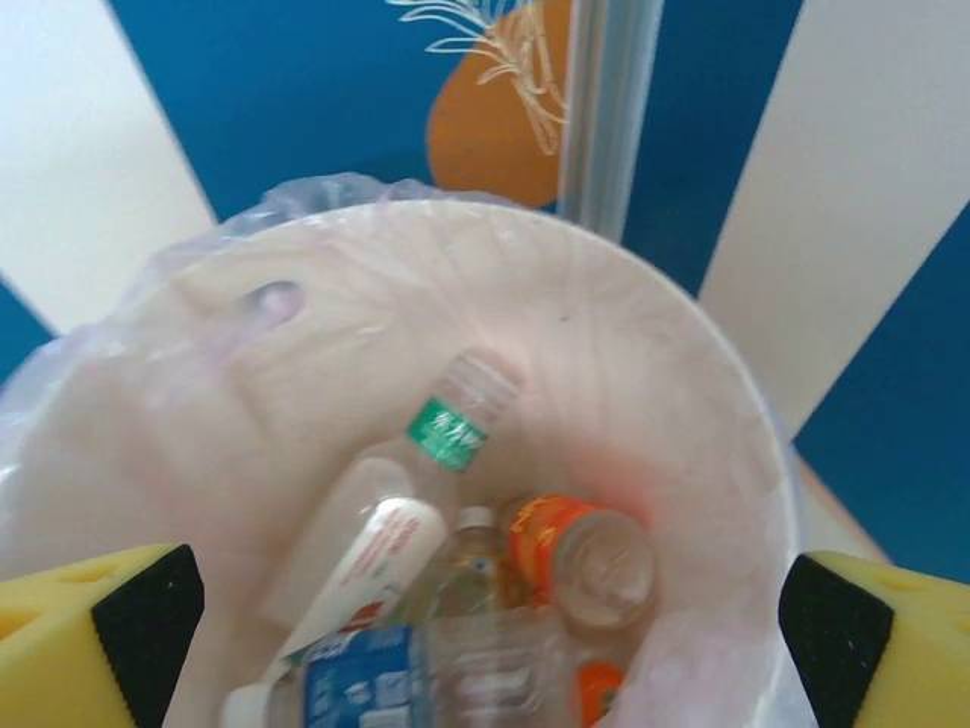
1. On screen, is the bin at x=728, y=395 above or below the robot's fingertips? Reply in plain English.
In the image, the bin at x=728, y=395 is above the robot's fingertips.
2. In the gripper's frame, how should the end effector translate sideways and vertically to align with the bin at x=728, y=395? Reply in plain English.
Move 8.9 cm right and 3.7 cm down.
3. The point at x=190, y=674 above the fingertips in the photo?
No.
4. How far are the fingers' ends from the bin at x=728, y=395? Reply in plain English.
It measures 15.7 cm.
